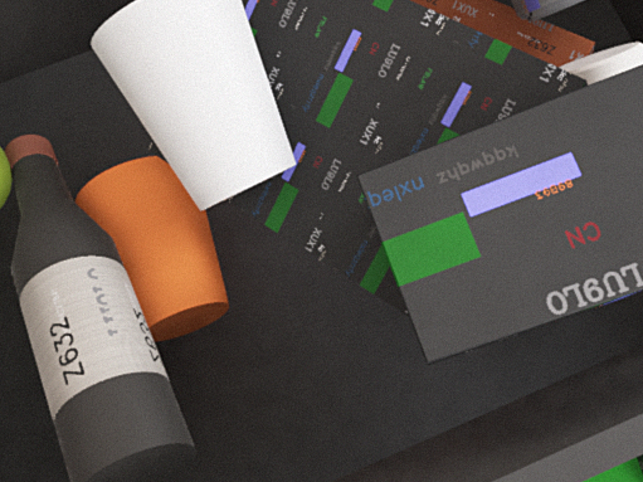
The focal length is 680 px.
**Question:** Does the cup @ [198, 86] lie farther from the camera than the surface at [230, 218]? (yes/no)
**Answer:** No.

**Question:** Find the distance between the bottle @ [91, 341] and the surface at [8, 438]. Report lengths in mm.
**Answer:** About 188 millimetres.

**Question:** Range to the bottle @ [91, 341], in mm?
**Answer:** About 332 millimetres.

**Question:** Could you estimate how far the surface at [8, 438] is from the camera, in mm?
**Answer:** About 462 millimetres.

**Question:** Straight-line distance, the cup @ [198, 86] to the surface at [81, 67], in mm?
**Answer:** About 254 millimetres.

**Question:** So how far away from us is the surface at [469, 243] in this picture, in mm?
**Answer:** About 296 millimetres.

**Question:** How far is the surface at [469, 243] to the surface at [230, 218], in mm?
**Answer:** About 251 millimetres.

